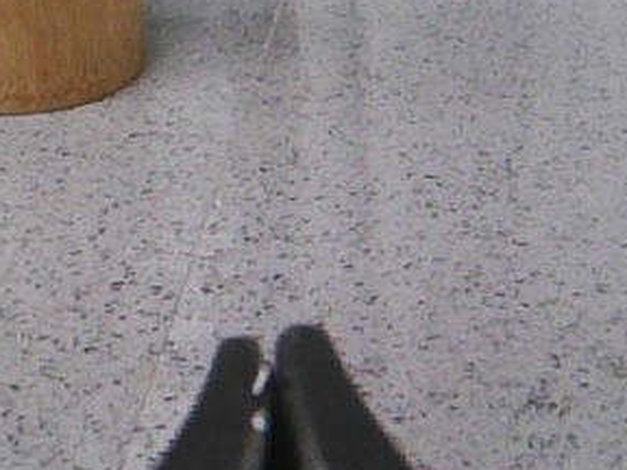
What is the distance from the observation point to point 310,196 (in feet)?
0.97

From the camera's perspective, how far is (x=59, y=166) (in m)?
0.31

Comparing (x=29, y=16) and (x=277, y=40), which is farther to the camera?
(x=277, y=40)

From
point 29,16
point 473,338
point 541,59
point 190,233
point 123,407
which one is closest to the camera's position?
point 123,407

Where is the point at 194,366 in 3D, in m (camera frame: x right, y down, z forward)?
(-0.026, 0.028, 0.237)

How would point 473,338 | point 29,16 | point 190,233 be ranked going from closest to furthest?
point 473,338 → point 190,233 → point 29,16

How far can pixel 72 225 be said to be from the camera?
0.28 metres

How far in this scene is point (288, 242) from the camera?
0.28m

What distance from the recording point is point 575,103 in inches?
13.77

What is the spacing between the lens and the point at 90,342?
24.1 centimetres

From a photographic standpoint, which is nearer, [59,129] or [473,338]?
[473,338]

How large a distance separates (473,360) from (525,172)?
3.43 inches

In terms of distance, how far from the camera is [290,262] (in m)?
0.27

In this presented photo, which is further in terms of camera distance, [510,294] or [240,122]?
[240,122]

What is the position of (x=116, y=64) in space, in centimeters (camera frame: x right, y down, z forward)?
(-6.5, -5.6, 34.6)

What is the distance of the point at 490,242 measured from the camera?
27.9 centimetres

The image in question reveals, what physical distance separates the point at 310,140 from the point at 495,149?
0.06 m

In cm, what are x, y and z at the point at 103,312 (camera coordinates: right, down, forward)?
(-4.9, 1.8, 25.0)

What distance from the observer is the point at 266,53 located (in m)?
0.38

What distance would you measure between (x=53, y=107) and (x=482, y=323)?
158 millimetres

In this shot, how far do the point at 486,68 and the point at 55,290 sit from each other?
18.2 cm

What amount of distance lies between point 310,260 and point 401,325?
3.3 cm
